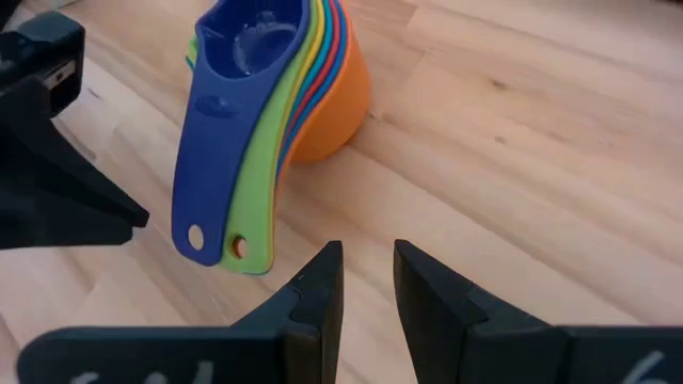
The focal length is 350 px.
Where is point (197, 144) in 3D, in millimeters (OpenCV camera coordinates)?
(-58, -20, 145)

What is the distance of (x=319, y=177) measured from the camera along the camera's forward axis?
0.660 feet

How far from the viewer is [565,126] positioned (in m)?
0.163

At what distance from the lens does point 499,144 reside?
17.1cm

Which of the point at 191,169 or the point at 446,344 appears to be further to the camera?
the point at 191,169

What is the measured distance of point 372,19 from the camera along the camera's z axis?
0.701 feet

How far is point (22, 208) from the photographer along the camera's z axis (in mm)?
136

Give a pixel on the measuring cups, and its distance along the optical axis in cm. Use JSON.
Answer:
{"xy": [280, 86], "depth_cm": 13.8}

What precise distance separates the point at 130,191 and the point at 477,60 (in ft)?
0.811

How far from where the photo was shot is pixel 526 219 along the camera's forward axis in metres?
0.159

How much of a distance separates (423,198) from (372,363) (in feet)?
0.279

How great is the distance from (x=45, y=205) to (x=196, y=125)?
0.229 ft

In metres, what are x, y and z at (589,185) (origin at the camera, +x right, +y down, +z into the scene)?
(0.114, -0.003, 0.154)

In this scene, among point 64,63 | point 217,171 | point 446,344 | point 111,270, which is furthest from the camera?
point 111,270

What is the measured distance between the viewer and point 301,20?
0.139m

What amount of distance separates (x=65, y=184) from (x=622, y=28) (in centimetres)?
27.1

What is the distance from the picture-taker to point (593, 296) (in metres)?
0.144

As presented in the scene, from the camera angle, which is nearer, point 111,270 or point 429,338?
point 429,338
